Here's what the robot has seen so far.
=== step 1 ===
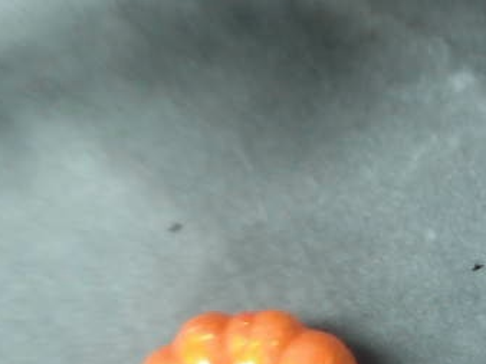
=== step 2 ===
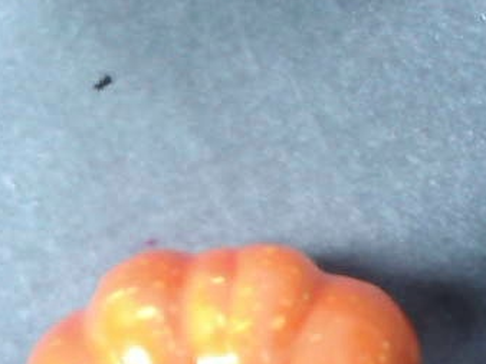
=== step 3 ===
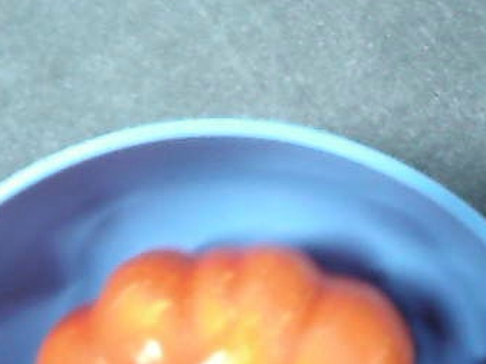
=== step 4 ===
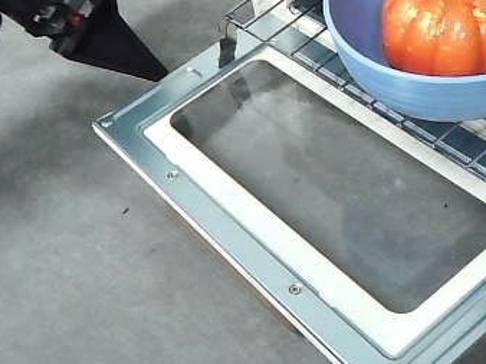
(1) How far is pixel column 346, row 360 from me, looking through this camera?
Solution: From the viewpoint of this photo, pixel column 346, row 360 is 12.4 inches away.
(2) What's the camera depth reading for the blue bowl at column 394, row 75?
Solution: The distance from the camera to the blue bowl at column 394, row 75 is 12.4 inches.
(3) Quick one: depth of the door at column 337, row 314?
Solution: The door at column 337, row 314 lies at roughly 13.1 inches from the camera.
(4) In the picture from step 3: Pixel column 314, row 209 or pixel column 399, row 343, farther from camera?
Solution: Of pixel column 314, row 209 and pixel column 399, row 343, the camera is farther from pixel column 314, row 209.
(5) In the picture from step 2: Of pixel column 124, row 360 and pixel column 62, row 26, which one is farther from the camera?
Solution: Between pixel column 124, row 360 and pixel column 62, row 26, the one that lies farther from the camera is pixel column 62, row 26.
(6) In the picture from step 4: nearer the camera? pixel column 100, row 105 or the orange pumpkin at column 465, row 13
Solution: Between the orange pumpkin at column 465, row 13 and pixel column 100, row 105, the nearer to the camera turns out to be the orange pumpkin at column 465, row 13.
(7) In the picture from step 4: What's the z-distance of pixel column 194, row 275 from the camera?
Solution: From the lens, pixel column 194, row 275 is about 16.2 inches away.
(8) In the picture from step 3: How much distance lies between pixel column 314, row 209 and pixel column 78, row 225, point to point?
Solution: The estimated distance from pixel column 78, row 225 to pixel column 314, row 209 is 2.0 inches.
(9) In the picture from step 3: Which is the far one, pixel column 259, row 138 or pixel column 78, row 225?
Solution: Of pixel column 259, row 138 and pixel column 78, row 225, the one sitting further away is pixel column 78, row 225.
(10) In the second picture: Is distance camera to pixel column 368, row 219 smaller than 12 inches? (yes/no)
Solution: yes
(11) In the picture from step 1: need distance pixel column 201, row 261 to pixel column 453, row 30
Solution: Measured point to point, pixel column 201, row 261 and pixel column 453, row 30 are 5.9 inches apart.
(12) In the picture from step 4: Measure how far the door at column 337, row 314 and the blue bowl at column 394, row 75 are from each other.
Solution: The distance of the door at column 337, row 314 from the blue bowl at column 394, row 75 is about 4.8 inches.
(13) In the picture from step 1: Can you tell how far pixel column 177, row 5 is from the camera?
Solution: The distance between the lens and pixel column 177, row 5 is 12.6 inches.
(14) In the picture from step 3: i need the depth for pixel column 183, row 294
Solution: Looking through the camera, pixel column 183, row 294 is about 4.4 inches away.
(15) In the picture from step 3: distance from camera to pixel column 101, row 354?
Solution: From the lens, pixel column 101, row 354 is about 4.3 inches away.
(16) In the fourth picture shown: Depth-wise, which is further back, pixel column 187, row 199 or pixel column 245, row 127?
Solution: When pixel column 187, row 199 and pixel column 245, row 127 are compared by camera distance, the farther is pixel column 245, row 127.
